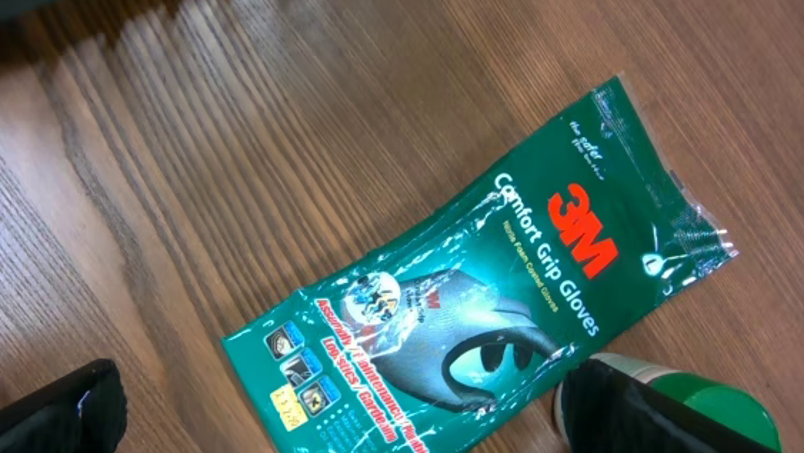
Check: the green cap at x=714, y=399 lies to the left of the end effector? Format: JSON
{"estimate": false}
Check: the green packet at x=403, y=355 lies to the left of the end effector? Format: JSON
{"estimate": false}
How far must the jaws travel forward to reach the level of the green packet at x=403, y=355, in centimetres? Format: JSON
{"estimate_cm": 13}
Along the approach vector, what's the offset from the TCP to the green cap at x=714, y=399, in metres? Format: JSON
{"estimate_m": 0.09}
